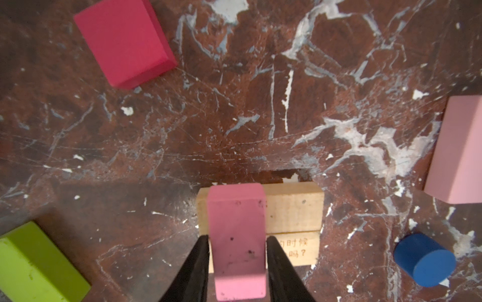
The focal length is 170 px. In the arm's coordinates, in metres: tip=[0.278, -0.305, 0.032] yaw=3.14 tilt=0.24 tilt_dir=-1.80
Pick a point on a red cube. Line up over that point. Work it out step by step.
Red cube: pixel (119, 26)
Going straight down, the gripper lands at: (238, 248)
Offset right in the image ≈ -0.051 m
Offset up in the image ≈ 0.104 m
Image right, in the arm's axes = (cos(yaw), sin(yaw)) = (cos(3.14), sin(3.14)) = (-1.000, 0.002)
Image up, in the arm's axes = (-sin(yaw), cos(yaw)) = (-0.002, -1.000)
Move = offset right · image right + offset up · image up = -0.051 · (-1.000, 0.002) + 0.104 · (-0.002, -1.000) = (0.051, -0.104) m
New position = tip + move = (0.278, -0.305) + (0.051, -0.104) = (0.329, -0.409) m
Distance to move = √(0.051² + (-0.104)²) = 0.116 m
Lined up before the move (within 0.02 m)? 0.116 ≥ 0.02, so no
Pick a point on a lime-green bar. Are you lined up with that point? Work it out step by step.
Lime-green bar: pixel (39, 276)
Going straight down, the gripper lands at: (238, 248)
Offset right in the image ≈ -0.123 m
Offset up in the image ≈ -0.022 m
Image right, in the arm's axes = (cos(yaw), sin(yaw)) = (cos(3.14), sin(3.14)) = (-1.000, 0.002)
Image up, in the arm's axes = (-sin(yaw), cos(yaw)) = (-0.002, -1.000)
Move = offset right · image right + offset up · image up = -0.123 · (-1.000, 0.002) + (-0.022) · (-0.002, -1.000) = (0.123, 0.022) m
New position = tip + move = (0.278, -0.305) + (0.123, 0.022) = (0.401, -0.283) m
Distance to move = √(0.123² + 0.022²) = 0.125 m
Lined up (within 0.02 m)? 0.125 ≥ 0.02, so no
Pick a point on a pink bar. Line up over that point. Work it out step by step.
Pink bar: pixel (236, 202)
Going straight down, the gripper lands at: (238, 248)
Offset right in the image ≈ -0.001 m
Offset up in the image ≈ 0.030 m
Image right, in the arm's axes = (cos(yaw), sin(yaw)) = (cos(3.14), sin(3.14)) = (-1.000, 0.002)
Image up, in the arm's axes = (-sin(yaw), cos(yaw)) = (-0.002, -1.000)
Move = offset right · image right + offset up · image up = -0.001 · (-1.000, 0.002) + 0.030 · (-0.002, -1.000) = (0.001, -0.030) m
New position = tip + move = (0.278, -0.305) + (0.001, -0.030) = (0.279, -0.335) m
Distance to move = √(0.001² + (-0.030)²) = 0.030 m
Lined up before the move (within 0.02 m)? 0.030 ≥ 0.02, so no
